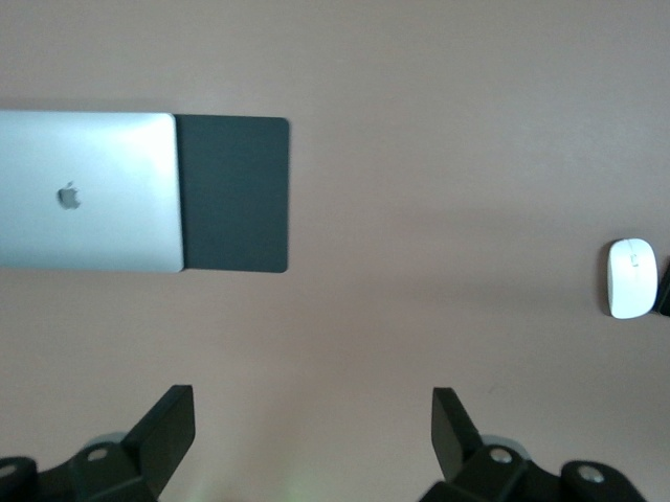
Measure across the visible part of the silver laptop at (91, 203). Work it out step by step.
Real size ≈ 20.8 cm
Edge pixels: (91, 113), (91, 268)
Size in the image = 268 - 113 = 155 px
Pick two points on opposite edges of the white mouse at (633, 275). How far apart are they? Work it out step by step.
Real size ≈ 10.9 cm
Edge pixels: (633, 238), (633, 317)
Size in the image = 317 - 238 = 79 px
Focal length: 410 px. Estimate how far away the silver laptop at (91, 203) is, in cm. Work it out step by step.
Distance = focal length × real size / size in the image = 410 × 20.8 / 155 = 55.0 cm
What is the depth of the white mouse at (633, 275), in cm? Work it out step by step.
Distance = focal length × real size / size in the image = 410 × 10.9 / 79 = 56.6 cm
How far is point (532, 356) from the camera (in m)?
0.59
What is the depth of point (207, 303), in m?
0.58
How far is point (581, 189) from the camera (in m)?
0.54
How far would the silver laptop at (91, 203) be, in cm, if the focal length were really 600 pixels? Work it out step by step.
Distance = focal length × real size / size in the image = 600 × 20.8 / 155 = 80.5 cm
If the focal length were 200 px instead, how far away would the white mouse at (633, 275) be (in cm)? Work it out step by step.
Distance = focal length × real size / size in the image = 200 × 10.9 / 79 = 27.6 cm
